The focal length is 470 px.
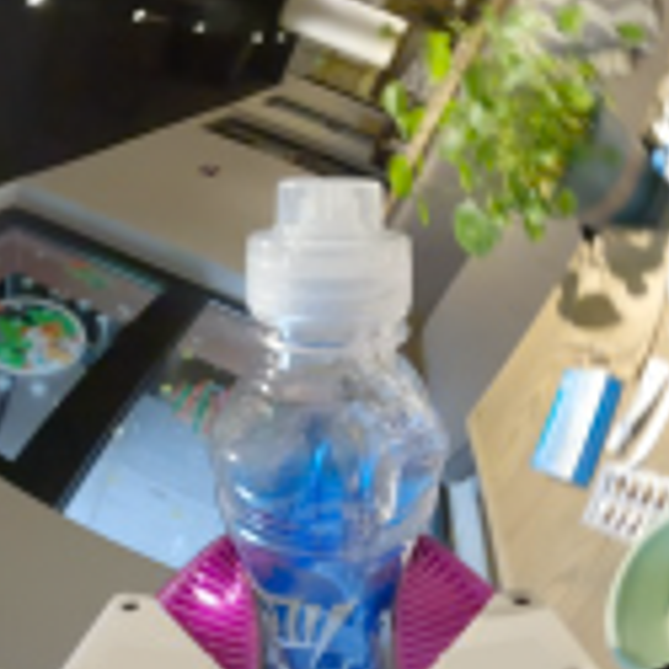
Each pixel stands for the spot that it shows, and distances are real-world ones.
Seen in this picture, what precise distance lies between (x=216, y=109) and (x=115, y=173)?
7.537ft

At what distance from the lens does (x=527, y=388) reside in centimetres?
54.9

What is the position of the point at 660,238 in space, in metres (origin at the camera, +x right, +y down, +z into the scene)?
(0.326, -0.098, 0.375)

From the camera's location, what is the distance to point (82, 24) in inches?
69.98

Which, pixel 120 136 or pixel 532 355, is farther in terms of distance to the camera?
pixel 120 136

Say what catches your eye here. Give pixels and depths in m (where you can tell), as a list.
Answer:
- clear plastic water bottle (323, 420)
- dark tray (18, 329): 1.184 m
- green plant (516, 115): 0.375 m

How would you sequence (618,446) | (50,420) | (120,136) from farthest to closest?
(120,136)
(50,420)
(618,446)

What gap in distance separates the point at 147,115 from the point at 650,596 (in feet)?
11.34

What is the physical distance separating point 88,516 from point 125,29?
8.869 ft

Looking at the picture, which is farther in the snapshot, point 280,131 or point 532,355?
point 280,131

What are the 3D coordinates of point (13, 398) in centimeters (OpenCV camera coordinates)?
(-82.6, 16.1, 98.9)

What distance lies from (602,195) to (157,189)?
219.9 cm

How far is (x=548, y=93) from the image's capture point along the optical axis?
358 millimetres

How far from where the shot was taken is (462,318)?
1.29 metres

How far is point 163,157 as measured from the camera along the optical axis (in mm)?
2583

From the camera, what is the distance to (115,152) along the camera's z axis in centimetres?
238.1

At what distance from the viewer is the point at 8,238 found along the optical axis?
1484mm

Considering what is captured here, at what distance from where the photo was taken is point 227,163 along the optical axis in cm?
292.1
